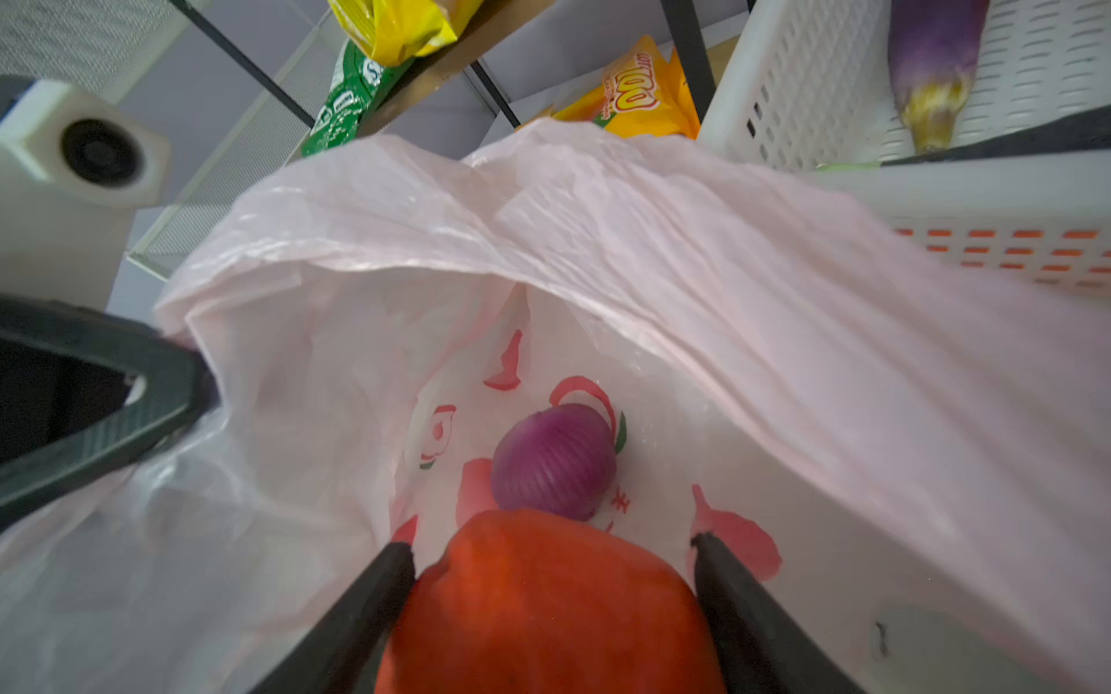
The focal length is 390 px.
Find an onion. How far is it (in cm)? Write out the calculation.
Location: (553, 473)
Edge pixels: (495, 449), (616, 467)
Size in the image = sqrt((616 - 495)**2 + (467 - 449)**2) = 122 px
Actual size ~ 6.8 cm
Distance = focal length * actual size / size in the image = 390 * 6.8 / 122 = 21.7 cm
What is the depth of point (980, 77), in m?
0.21
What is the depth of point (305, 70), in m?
0.46
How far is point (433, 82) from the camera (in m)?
0.25
